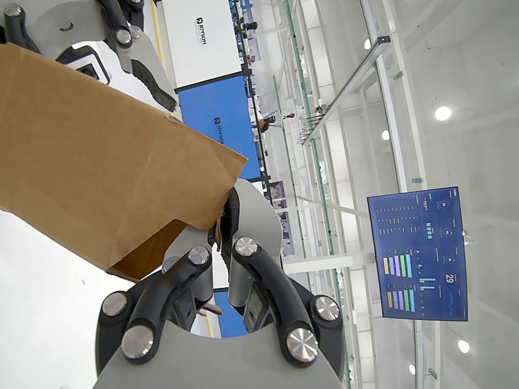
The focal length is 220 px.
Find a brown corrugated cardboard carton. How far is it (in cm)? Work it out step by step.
Location: (46, 144)
Endpoints: (34, 227), (105, 85)
Span in pixels = sqrt((105 - 34)^2 + (227 - 85)^2) = 159 px
True span ≈ 8.1 cm
Depth = focal length * true span / span in pixels = 220 * 8.1 / 159 = 11.2 cm
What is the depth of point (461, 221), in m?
2.31
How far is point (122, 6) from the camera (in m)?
0.14
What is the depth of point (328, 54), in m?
4.79
